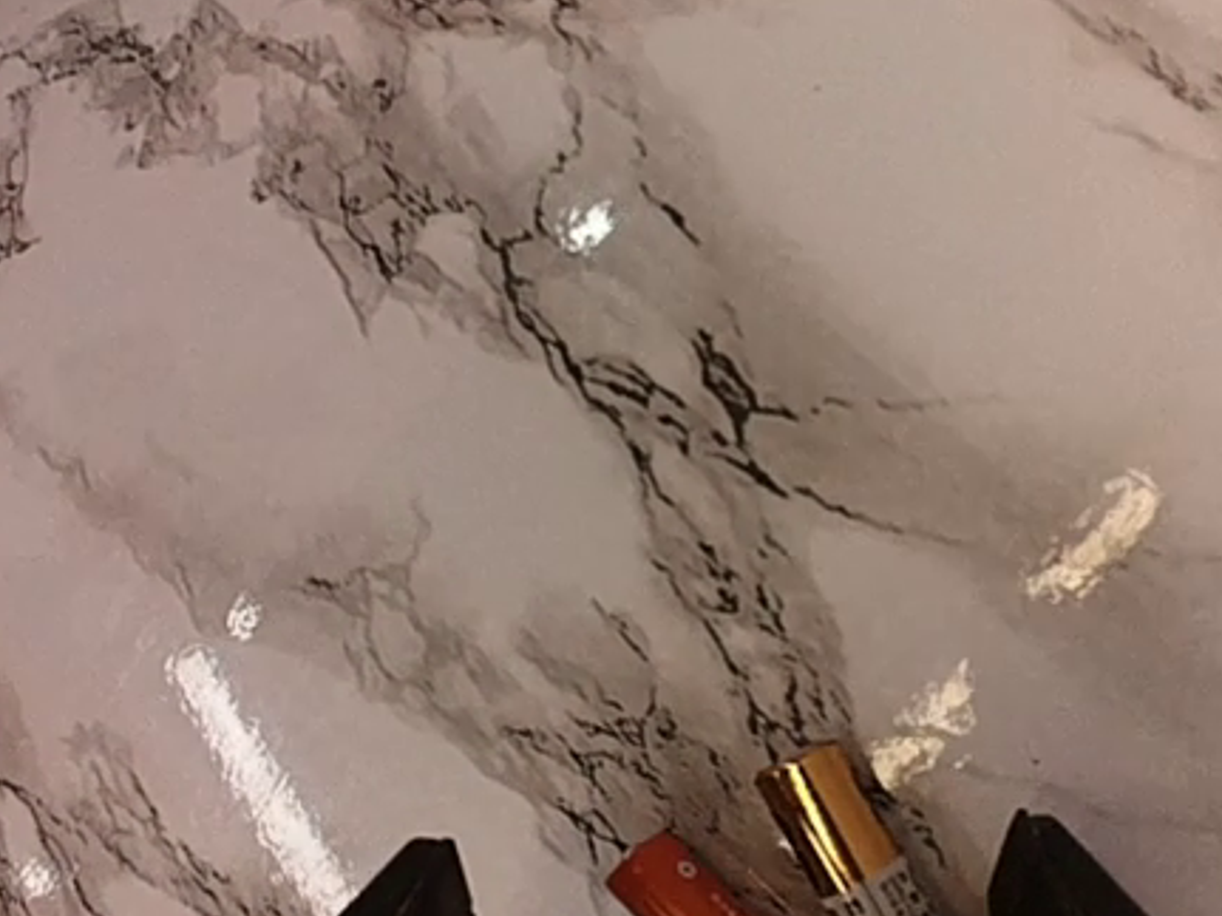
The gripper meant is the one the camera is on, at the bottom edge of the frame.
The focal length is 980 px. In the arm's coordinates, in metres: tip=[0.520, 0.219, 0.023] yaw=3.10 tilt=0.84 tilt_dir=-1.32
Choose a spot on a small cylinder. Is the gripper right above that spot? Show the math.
Small cylinder: at (662, 880)
Going straight down, the gripper lands at: (765, 862)
Offset right in the image ≈ -0.010 m
Offset up in the image ≈ -0.001 m
Image right, in the arm's axes = (cos(yaw), sin(yaw)) = (cos(3.10), sin(3.10)) = (-0.999, 0.042)
Image up, in the arm's axes = (-sin(yaw), cos(yaw)) = (-0.042, -0.999)
Move = offset right × image right + offset up × image up = -0.010 × (-0.999, 0.042) + (-0.001) × (-0.042, -0.999) = (0.010, 0.001) m
New position = tip + move = (0.520, 0.219) + (0.010, 0.001) = (0.530, 0.220) m
Distance to move = √(0.010² + 0.001²) = 0.010 m
Lined up (within 0.02 m)? 0.010 < 0.02, so yes
